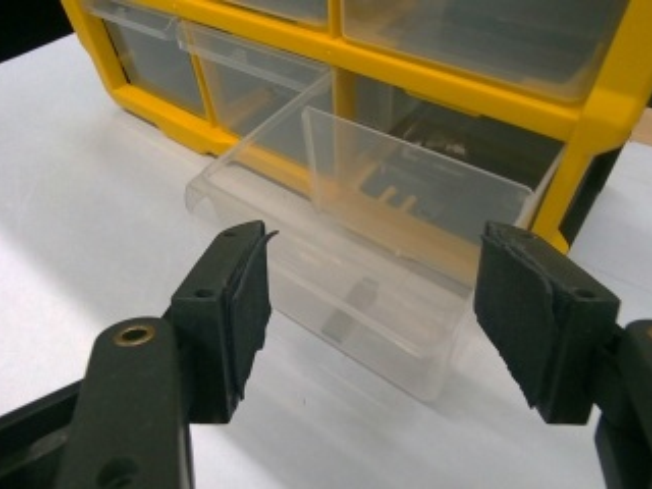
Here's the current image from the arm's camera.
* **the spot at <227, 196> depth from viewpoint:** 6.7 inches.
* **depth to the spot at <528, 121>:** 6.9 inches.
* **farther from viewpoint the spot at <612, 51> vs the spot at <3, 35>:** The spot at <3, 35>.
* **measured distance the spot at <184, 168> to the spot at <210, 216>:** 7.4 inches.
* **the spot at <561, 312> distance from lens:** 3.0 inches.
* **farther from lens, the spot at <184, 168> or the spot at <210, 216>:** The spot at <184, 168>.
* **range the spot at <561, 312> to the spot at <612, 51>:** 4.4 inches.
